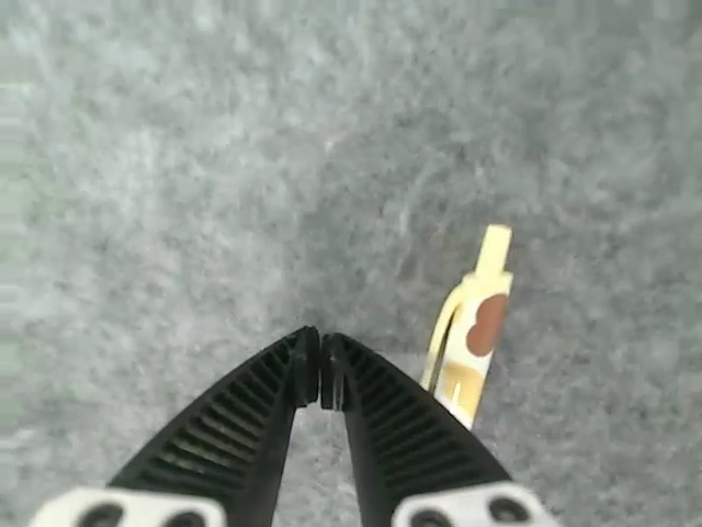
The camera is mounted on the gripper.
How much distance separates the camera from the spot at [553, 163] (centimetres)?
11.3 cm or so.
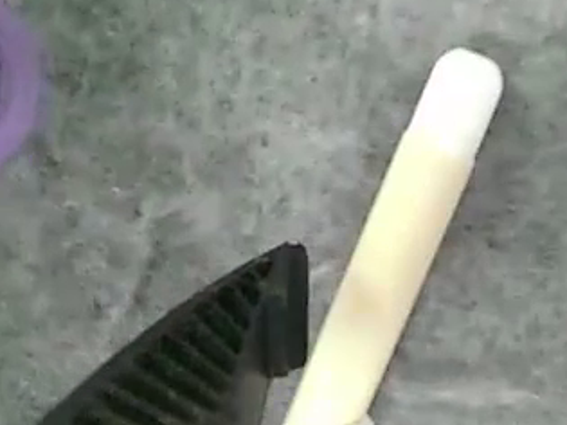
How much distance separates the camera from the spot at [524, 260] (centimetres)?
13.6 cm or so.
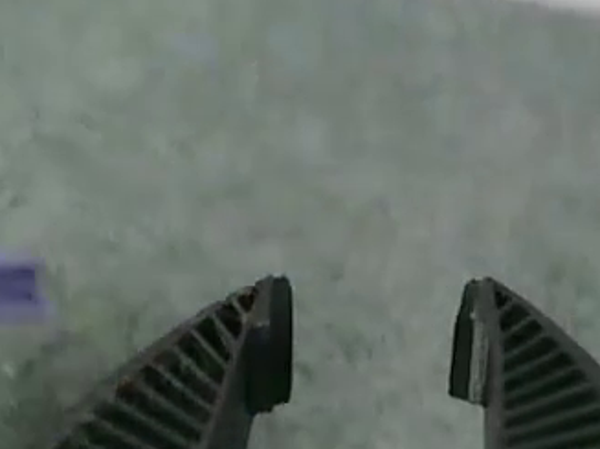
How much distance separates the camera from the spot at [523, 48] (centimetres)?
43.1 cm or so.
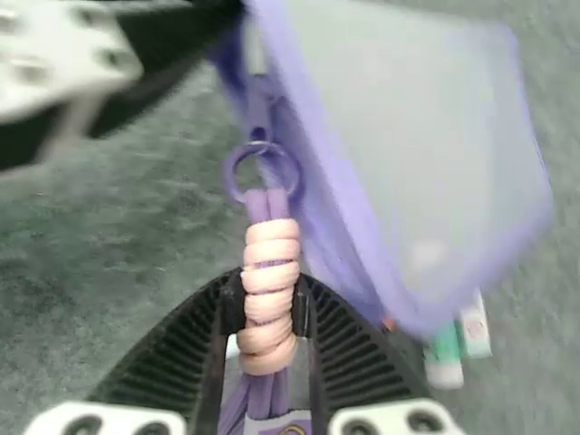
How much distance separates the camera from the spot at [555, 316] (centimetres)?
25.8 cm or so.
